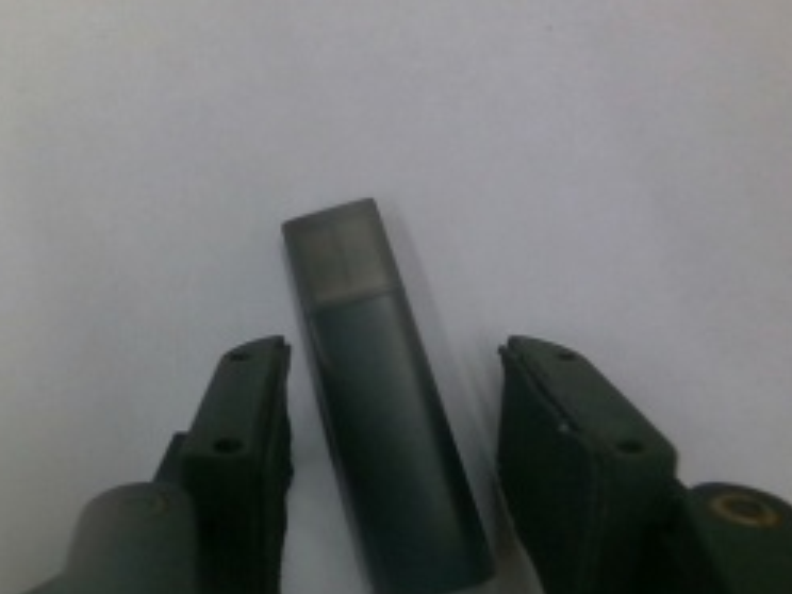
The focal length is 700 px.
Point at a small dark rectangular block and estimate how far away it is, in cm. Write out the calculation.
Position in the image: (384, 400)
Edges: (324, 421), (436, 385)
Span in pixels = √((436 − 324)² + (421 − 385)²) = 118 px
Real span ≈ 1.8 cm
Depth = focal length × real span ÷ span in pixels = 700 × 1.8 ÷ 118 = 10.7 cm
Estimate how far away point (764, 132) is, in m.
0.114
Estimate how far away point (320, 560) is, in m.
0.109
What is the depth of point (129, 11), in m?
0.124
